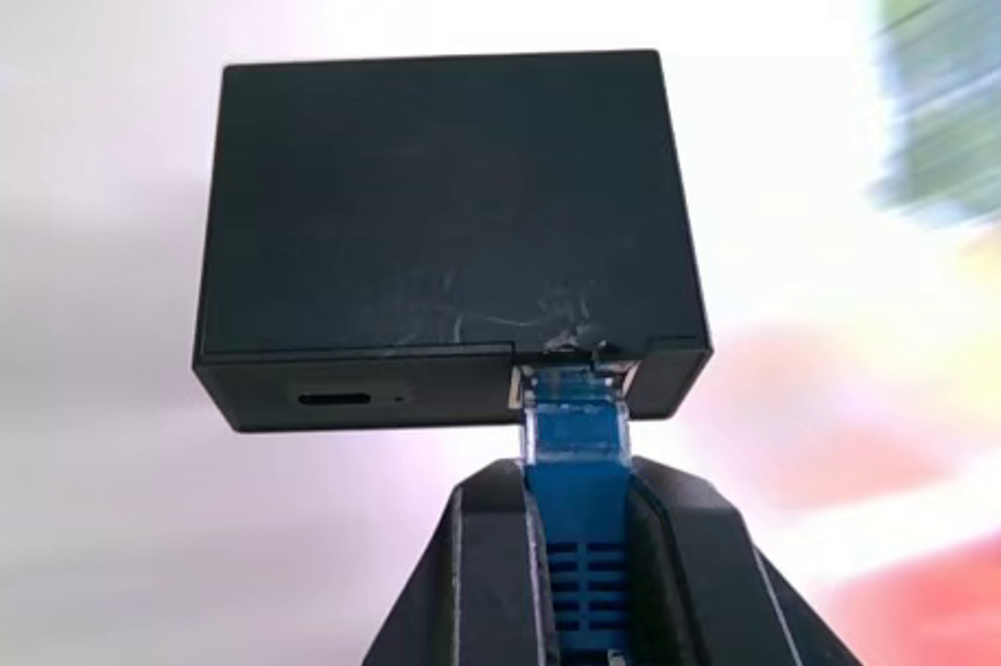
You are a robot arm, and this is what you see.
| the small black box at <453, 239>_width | 56 millimeters. |
